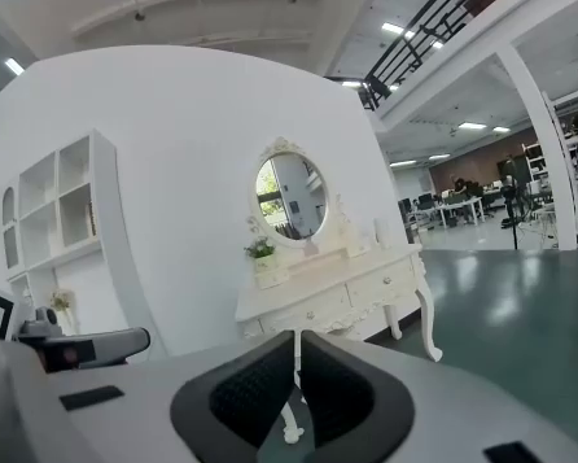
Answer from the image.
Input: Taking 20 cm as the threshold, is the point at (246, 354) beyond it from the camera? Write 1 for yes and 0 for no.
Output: 0
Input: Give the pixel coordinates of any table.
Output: (338, 289)
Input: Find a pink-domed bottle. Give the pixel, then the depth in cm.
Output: Can't see any pink-domed bottle
